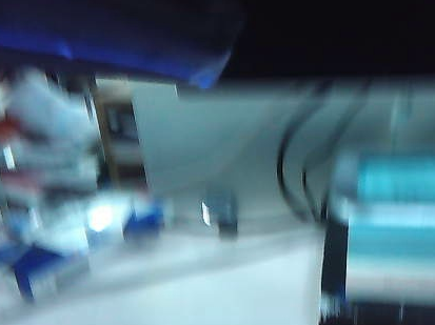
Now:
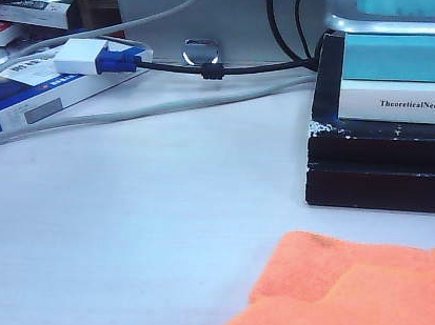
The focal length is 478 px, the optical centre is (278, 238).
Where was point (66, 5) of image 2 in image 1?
[96, 165]
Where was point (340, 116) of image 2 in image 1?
[347, 299]
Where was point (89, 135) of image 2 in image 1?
[113, 299]
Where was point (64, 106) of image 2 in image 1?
[91, 267]
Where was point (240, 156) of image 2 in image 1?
[254, 321]
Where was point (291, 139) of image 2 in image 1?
[300, 300]
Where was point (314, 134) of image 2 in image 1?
[323, 316]
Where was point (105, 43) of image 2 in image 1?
[132, 209]
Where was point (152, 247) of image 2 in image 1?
out of view
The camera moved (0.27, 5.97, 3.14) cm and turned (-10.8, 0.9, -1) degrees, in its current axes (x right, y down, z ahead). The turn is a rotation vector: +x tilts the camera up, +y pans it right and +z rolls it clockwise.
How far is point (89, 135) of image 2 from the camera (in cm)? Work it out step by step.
Match in image 1: (113, 299)
Lens distortion: small
Corrected for the turn = (113, 299) rotated by (10.8, -0.9, 1) degrees = (105, 206)
Shift in y = 206 - 135 = 71 px
Pixels from centre = 206 - 238 = -32 px
Depth = (focal length * move down - pixels from centre * move ahead) / shift = (478 * 5.97 - (-32) * 3.14) / 71 = (2853.66 - (-100.48)) / 71 = 2954.14 / 71 = 41.6 cm
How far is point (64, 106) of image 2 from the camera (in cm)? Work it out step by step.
Match in image 1: (91, 267)
Lens distortion: small
Corrected for the turn = (91, 267) rotated by (10.8, -0.9, 1) degrees = (81, 173)
Shift in y = 173 - 106 = 67 px
Pixels from centre = 173 - 238 = -65 px
Depth = (focal length * move down - pixels from centre * move ahead) / shift = (478 * 5.97 - (-65) * 3.14) / 67 = (2853.66 - (-204.1)) / 67 = 3057.76 / 67 = 45.6 cm
